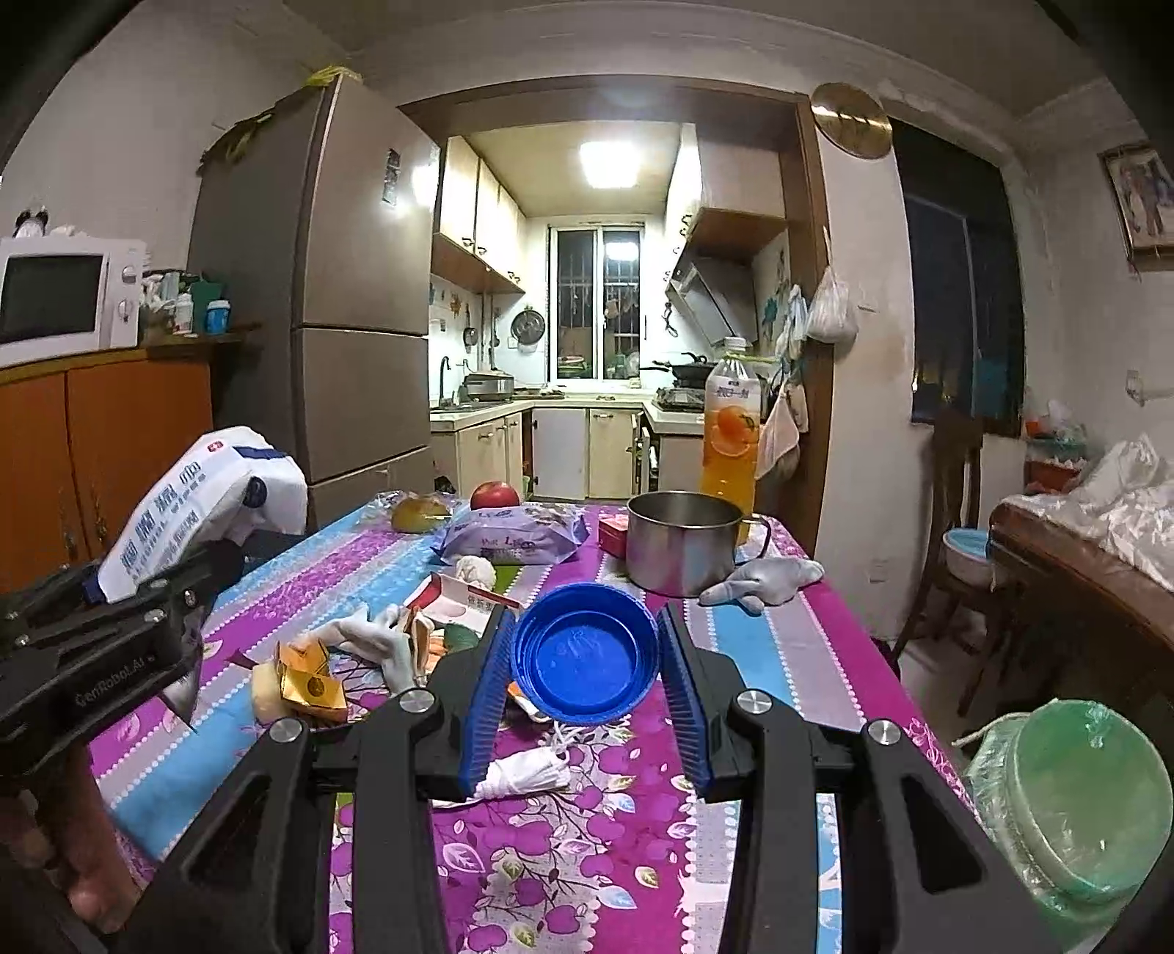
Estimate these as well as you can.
1. Moving sideways at a steady speed, the orange crumpled wrapper would exit the picture slowest by heading which way, left or right?
Right
2. If a spotlight sweeping sideways lit the orange crumpled wrapper first and then the knotted white wad, which way was it moving, left or right?
Right
3. If a robot cleared objects in order of distance from the camera, farthest first, would the blue plastic lid be cleared before the knotted white wad?
No
4. After a quarter turn clockwise of the image, which of the purple tissue pack or the knotted white wad lies closer to the right edge?
The purple tissue pack
